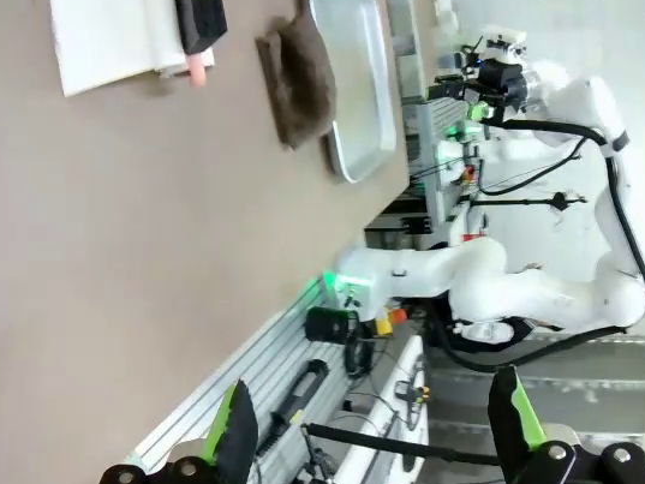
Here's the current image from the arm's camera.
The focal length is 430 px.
- more distant of the spot at (67, 130) / the spot at (210, 207): the spot at (210, 207)
- measured distance the spot at (281, 400) to the spot at (67, 130): 70.3 centimeters
- the spot at (617, 341) camera distance: 357.3 centimeters
- proximity winner the spot at (377, 185) vs the spot at (459, 425): the spot at (377, 185)
- depth reading for the spot at (281, 400): 86.4 centimeters
- the spot at (309, 175) observed depth: 67.6 centimeters
